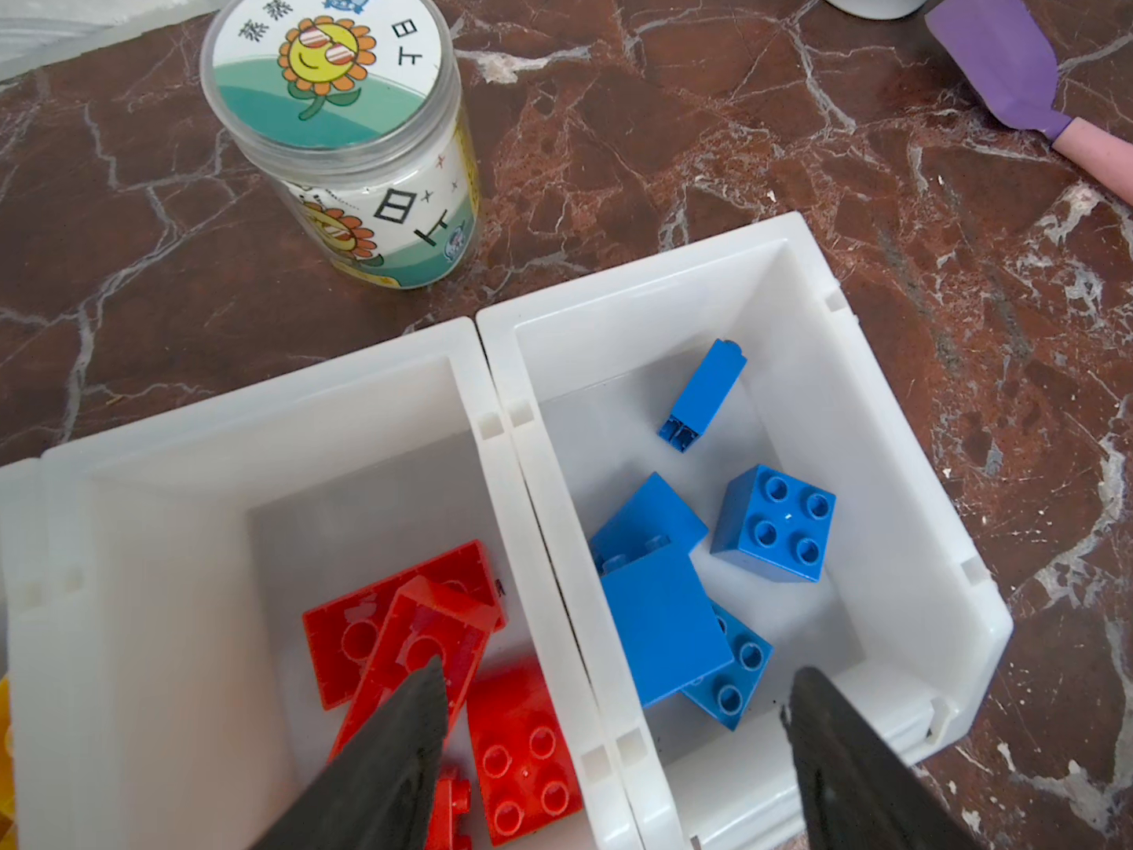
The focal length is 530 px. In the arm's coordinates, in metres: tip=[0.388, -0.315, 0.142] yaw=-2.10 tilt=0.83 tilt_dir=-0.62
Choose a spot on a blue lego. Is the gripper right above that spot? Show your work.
Blue lego: at (779, 511)
Spot straight below the gripper: (598, 666)
Error right in the image ≈ 0.069 m
Error up in the image ≈ 0.045 m
Image right, in the arm's axes = (cos(yaw), sin(yaw)) = (cos(-2.10), sin(-2.10)) = (-0.505, -0.863)
Image up, in the arm's axes = (-sin(yaw), cos(yaw)) = (0.863, -0.505)
Move = error right × image right + error up × image up = 0.069 × (-0.505, -0.863) + 0.045 × (0.863, -0.505) = (0.004, -0.082) m
New position = tip + move = (0.388, -0.315) + (0.004, -0.082) = (0.392, -0.397) m
Length of the move = √(0.004² + (-0.082)²) = 0.082 m
Lined up (within 0.02 m)? 0.082 ≥ 0.02, so no
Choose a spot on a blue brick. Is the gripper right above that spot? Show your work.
Blue brick: at (674, 642)
Spot straight below the gripper: (598, 666)
Error right in the image ≈ 0.025 m
Error up in the image ≈ 0.004 m
Image right, in the arm's axes = (cos(yaw), sin(yaw)) = (cos(-2.10), sin(-2.10)) = (-0.505, -0.863)
Image up, in the arm's axes = (-sin(yaw), cos(yaw)) = (0.863, -0.505)
Move = error right × image right + error up × image up = 0.025 × (-0.505, -0.863) + 0.004 × (0.863, -0.505) = (-0.009, -0.024) m
New position = tip + move = (0.388, -0.315) + (-0.009, -0.024) = (0.379, -0.339) m
Length of the move = √((-0.009)² + (-0.024)²) = 0.026 m
Lined up (within 0.02 m)? 0.026 ≥ 0.02, so no
